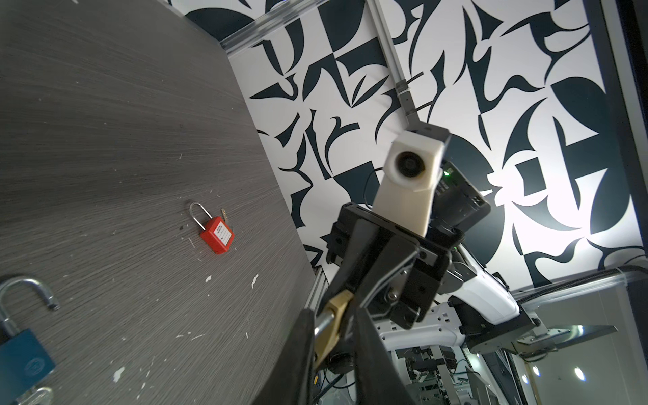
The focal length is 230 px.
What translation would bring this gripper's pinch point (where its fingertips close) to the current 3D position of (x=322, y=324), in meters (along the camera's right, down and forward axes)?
(-0.004, 0.013, 0.023)

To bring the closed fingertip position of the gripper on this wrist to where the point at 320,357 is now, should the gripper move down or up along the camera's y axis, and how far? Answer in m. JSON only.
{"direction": "down", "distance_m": 0.031}

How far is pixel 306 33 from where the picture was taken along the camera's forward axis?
2.271 feet

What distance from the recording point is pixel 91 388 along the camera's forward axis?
0.643 ft

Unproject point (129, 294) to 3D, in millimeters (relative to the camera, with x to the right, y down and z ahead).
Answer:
(-218, 101, 243)

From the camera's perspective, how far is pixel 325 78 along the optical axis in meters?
0.703

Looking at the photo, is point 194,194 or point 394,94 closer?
point 194,194

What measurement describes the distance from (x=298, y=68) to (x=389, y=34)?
0.920 feet

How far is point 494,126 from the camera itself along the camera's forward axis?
0.653 m

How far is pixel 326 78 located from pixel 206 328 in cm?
66.2

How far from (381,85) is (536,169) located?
0.502 metres

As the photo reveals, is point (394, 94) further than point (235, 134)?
Yes

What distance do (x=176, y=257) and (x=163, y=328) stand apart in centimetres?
8.1

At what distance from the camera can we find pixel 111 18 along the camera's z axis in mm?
336

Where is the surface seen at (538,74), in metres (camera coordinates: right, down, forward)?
(0.565, -0.306, 0.617)

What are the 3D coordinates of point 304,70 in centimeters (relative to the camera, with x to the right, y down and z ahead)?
(-8.5, -36.2, 70.9)

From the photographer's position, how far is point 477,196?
0.226m

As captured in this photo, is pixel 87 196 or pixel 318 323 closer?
pixel 318 323

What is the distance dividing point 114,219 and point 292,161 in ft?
1.749

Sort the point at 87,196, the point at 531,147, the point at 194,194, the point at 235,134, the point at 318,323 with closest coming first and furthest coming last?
1. the point at 318,323
2. the point at 87,196
3. the point at 194,194
4. the point at 235,134
5. the point at 531,147

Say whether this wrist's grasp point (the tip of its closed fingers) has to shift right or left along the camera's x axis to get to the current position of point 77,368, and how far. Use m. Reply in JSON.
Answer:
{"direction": "left", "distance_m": 0.215}

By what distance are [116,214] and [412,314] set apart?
0.327 metres

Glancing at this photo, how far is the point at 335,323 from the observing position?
0.123 m

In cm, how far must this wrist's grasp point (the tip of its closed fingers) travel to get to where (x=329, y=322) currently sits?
3.1

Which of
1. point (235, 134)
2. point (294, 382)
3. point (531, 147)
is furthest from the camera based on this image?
point (531, 147)

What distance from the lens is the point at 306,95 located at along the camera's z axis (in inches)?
28.32

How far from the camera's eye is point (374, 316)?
166 millimetres
